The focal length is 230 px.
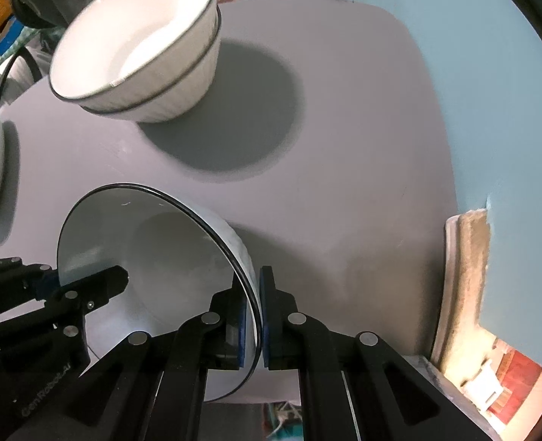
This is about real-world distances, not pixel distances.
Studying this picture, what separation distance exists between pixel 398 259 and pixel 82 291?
0.233m

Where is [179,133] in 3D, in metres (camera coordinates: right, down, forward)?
(-0.074, -0.071, 0.170)

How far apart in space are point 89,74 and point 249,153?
0.441 ft

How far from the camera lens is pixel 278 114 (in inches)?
6.77

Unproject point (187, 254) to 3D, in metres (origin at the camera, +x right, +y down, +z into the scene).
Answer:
(-0.055, 0.023, 0.147)

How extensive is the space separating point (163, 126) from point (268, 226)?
0.121 meters

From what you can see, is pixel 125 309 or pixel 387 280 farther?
pixel 387 280

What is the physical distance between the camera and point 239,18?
163 mm

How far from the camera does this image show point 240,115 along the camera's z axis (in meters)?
0.171

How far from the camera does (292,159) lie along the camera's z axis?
6.90 inches

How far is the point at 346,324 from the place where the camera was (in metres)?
0.186

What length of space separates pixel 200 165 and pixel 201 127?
3.3 cm

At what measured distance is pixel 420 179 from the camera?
0.590 feet

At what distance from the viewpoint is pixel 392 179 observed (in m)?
0.179

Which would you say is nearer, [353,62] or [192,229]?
[192,229]

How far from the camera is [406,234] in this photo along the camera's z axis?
183 millimetres

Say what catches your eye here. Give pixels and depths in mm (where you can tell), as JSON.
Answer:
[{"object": "grey table", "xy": [356, 196], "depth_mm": 179}, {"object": "pale worn edge strip", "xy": [465, 277]}, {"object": "light blue wall", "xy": [487, 83]}]
